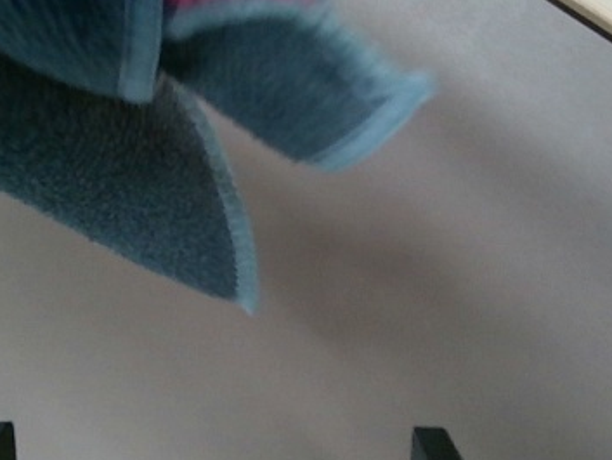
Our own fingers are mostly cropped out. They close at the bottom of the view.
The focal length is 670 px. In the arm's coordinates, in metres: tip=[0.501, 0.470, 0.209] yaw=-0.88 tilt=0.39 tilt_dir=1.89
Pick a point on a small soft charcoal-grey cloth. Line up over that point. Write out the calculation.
Small soft charcoal-grey cloth: pixel (35, 58)
Spot straight below the gripper: (382, 315)
Gap right in the picture ≈ -0.031 m
Gap up in the picture ≈ 0.090 m
Picture right, in the arm's axes = (cos(yaw), sin(yaw)) = (cos(-0.88), sin(-0.88)) = (0.637, -0.771)
Picture up, in the arm's axes = (-sin(yaw), cos(yaw)) = (0.771, 0.637)
Move = gap right * picture right + gap up * picture up = -0.031 * (0.637, -0.771) + 0.090 * (0.771, 0.637) = (0.050, 0.081) m
New position = tip + move = (0.501, 0.470) + (0.050, 0.081) = (0.551, 0.551) m
Distance to move = sqrt(0.050^2 + 0.081^2) = 0.095 m
Lined up already (within 0.02 m)? 0.095 >= 0.02, so no
